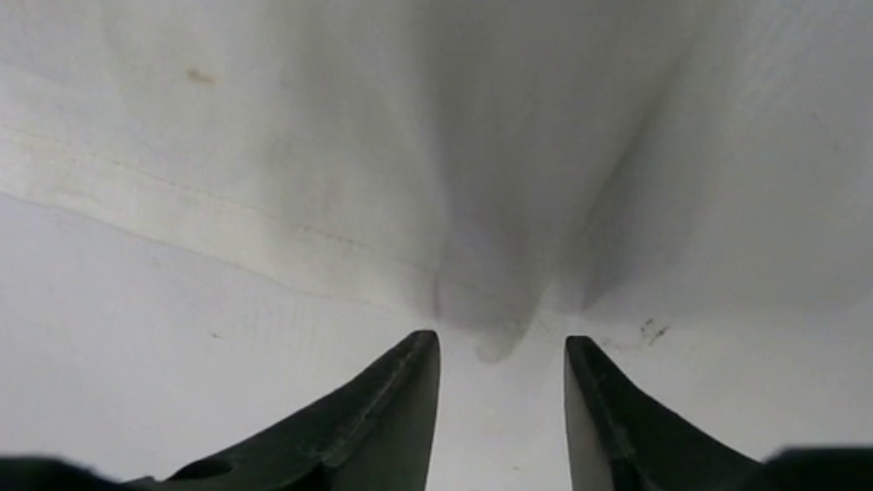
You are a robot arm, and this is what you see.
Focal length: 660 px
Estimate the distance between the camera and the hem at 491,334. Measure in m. 0.167 m
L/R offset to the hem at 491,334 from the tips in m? Left 0.003 m
